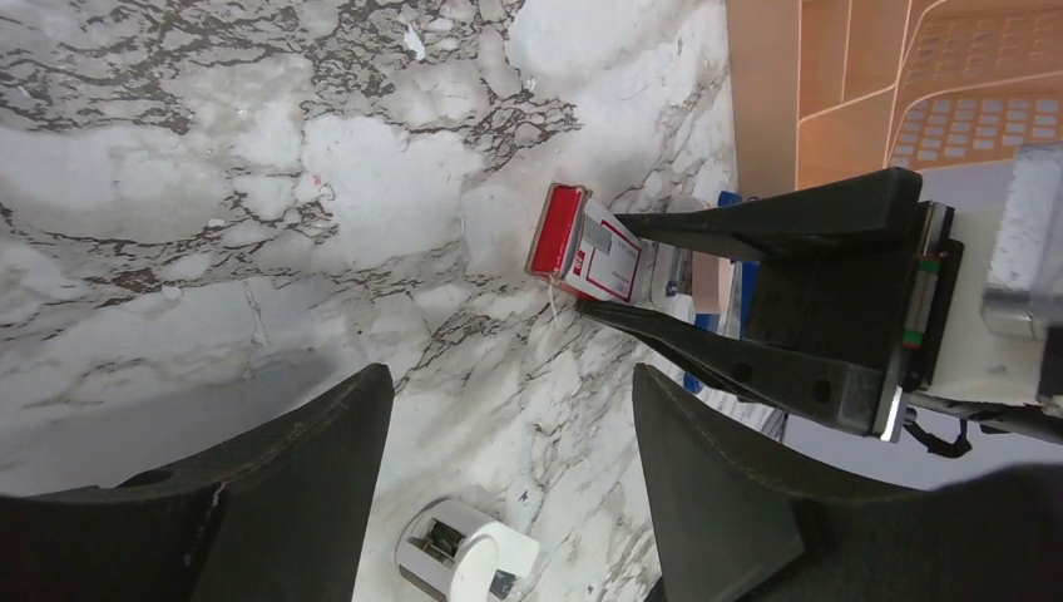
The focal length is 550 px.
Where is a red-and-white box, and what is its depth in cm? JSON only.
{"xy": [584, 256], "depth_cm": 22.3}
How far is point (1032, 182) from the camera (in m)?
0.122
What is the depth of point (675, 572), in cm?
10.5
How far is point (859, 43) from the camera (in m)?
0.348
